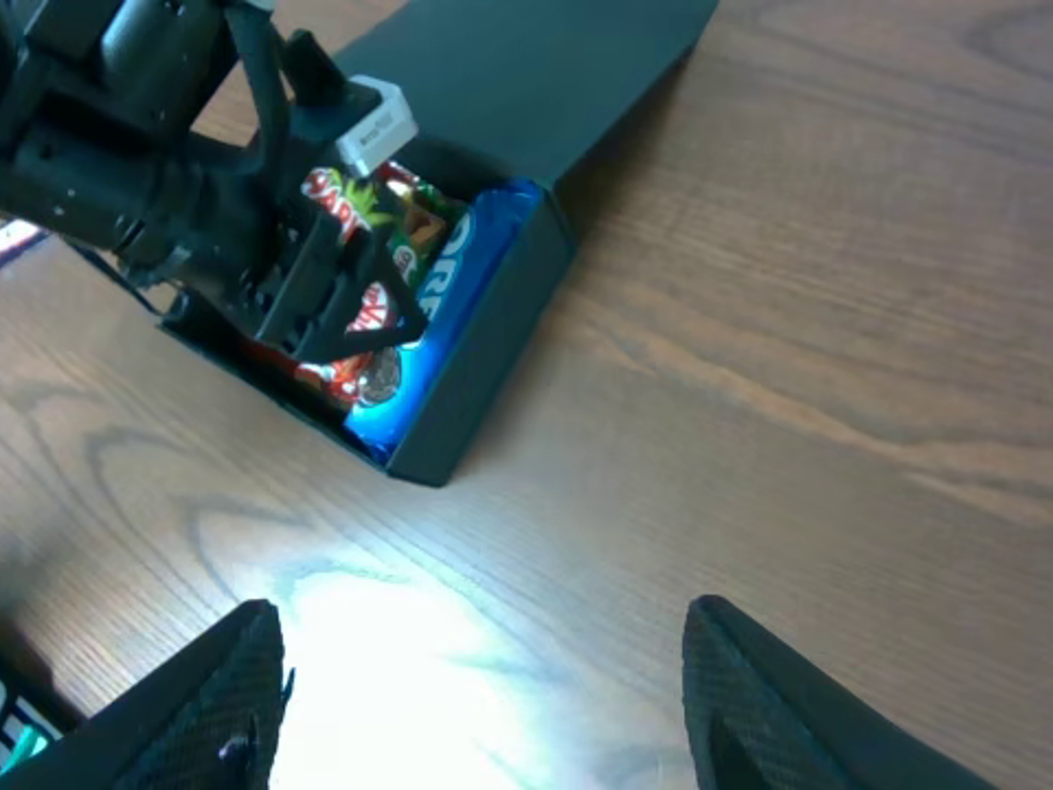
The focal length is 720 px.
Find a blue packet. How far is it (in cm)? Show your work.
Pixel: (404, 365)
Edge pixels: (363, 439), (511, 183)
Apparent size = √((511 - 363)² + (439 - 183)²) = 296 px
Actual size ≈ 16.7 cm
Depth = focal length · actual size / apparent size = 720 · 16.7 / 296 = 40.6 cm
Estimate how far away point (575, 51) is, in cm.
45.9
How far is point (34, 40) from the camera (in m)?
0.22
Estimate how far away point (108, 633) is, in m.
0.52
